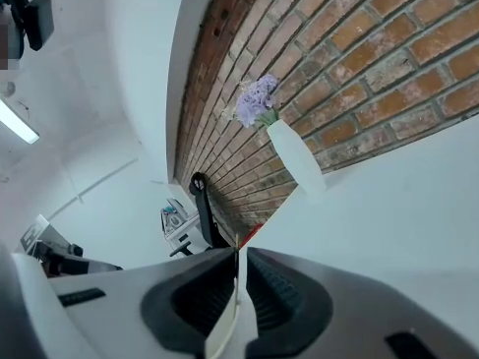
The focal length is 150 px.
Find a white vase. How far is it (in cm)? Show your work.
Position in the image: (293, 152)
Opposite edges: (285, 166), (309, 150)
Apparent size = sqrt((309 - 285)^2 + (166 - 150)^2) = 29 px
Actual size: about 7.1 cm
Distance from the camera = focal length * actual size / apparent size = 150 * 7.1 / 29 = 36.7 cm
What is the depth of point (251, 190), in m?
0.86
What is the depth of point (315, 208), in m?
0.33
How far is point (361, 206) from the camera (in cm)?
22.0
